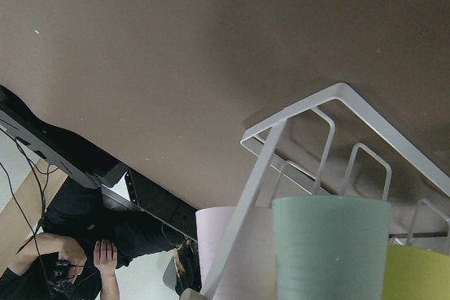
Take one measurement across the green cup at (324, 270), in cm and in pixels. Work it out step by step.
Physical span ≈ 6.2 cm
Opposite edges: (277, 268), (383, 273)
Span in the image = √((383 − 277)² + (273 − 268)²) = 106 px
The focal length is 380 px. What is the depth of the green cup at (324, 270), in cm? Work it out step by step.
Depth = focal length × physical span / span in the image = 380 × 6.2 / 106 = 22.2 cm
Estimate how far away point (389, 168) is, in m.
0.307
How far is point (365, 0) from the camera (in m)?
0.204
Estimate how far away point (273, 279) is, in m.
0.302
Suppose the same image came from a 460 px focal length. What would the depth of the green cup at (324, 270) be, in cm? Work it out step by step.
Depth = focal length × physical span / span in the image = 460 × 6.2 / 106 = 26.9 cm
